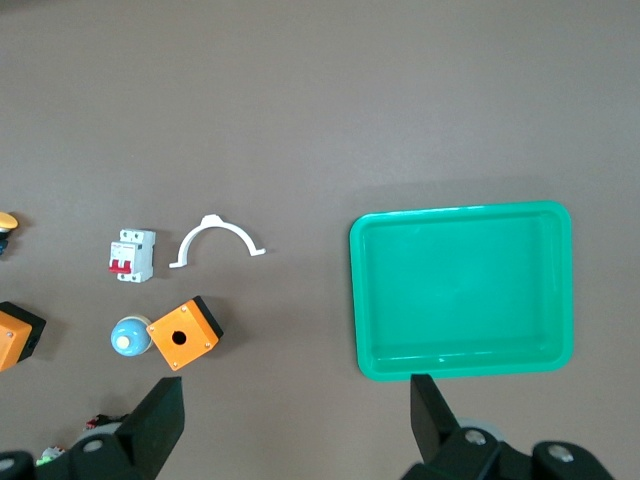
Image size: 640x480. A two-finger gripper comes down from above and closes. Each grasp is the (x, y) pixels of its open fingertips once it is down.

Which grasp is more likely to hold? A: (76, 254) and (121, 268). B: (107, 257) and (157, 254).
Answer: B

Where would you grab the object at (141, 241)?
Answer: [[127, 226], [137, 284]]

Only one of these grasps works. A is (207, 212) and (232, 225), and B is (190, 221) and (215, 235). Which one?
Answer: B

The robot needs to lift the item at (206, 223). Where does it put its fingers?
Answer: [[210, 209], [214, 233]]

